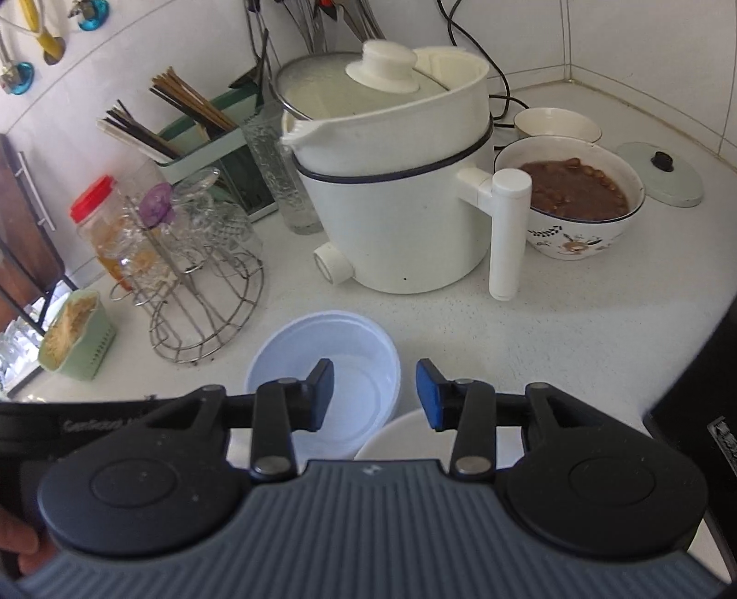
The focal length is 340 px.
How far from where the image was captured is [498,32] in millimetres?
491

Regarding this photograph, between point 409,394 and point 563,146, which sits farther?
point 563,146

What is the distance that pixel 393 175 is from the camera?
210 millimetres

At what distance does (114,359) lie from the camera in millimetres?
350

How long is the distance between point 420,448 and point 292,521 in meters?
0.175

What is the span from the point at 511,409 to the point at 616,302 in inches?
9.70

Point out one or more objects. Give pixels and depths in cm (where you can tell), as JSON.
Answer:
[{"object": "smaller cream bowl", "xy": [558, 125], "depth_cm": 36.8}, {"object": "loose lid", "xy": [661, 173]}]

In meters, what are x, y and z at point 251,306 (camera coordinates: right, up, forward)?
(-0.132, -0.027, 0.352)

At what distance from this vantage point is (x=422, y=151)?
201 mm

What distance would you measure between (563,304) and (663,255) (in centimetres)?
15.2

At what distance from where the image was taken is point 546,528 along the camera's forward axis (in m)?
0.036

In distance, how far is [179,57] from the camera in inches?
13.66

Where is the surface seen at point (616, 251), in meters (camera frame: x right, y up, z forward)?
(0.251, 0.032, 0.286)

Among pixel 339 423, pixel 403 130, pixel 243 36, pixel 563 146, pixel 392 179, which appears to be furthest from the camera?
pixel 243 36

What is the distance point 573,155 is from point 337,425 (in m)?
0.359

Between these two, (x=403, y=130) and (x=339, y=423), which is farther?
(x=339, y=423)

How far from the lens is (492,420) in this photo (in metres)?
0.071

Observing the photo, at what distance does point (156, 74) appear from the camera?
1.137 feet
